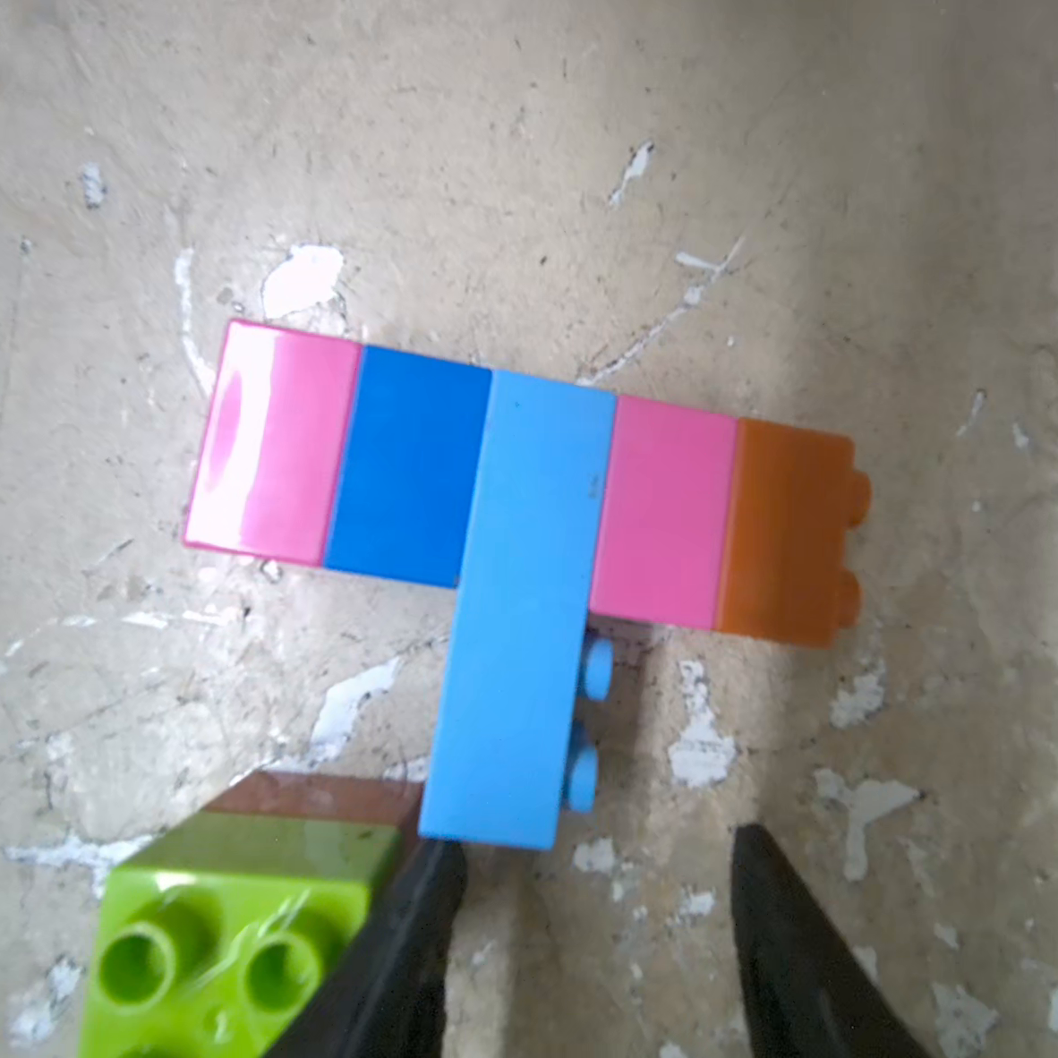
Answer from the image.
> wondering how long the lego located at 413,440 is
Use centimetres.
Around 3.1 cm long.
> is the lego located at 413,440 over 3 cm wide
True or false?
false
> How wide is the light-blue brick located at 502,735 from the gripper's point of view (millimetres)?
The light-blue brick located at 502,735: about 19 mm.
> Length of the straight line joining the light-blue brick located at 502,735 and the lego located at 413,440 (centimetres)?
It comes to 4.2 cm.
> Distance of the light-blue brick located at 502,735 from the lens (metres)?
I'd estimate 0.086 m.
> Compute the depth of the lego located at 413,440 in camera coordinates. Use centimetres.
Somewhere near 8.8 cm.
